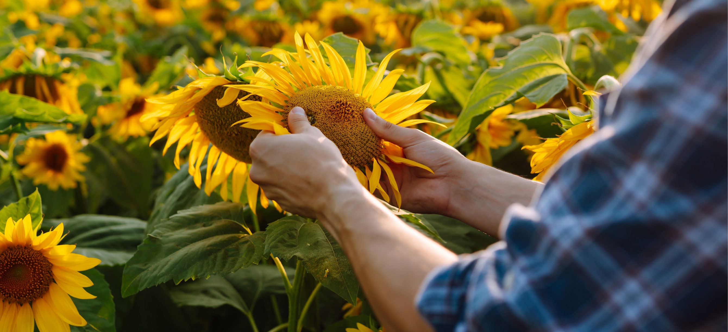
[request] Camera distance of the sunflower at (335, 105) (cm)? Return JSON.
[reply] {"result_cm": 72.9}
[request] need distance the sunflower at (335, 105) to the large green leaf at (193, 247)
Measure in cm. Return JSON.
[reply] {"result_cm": 21.5}
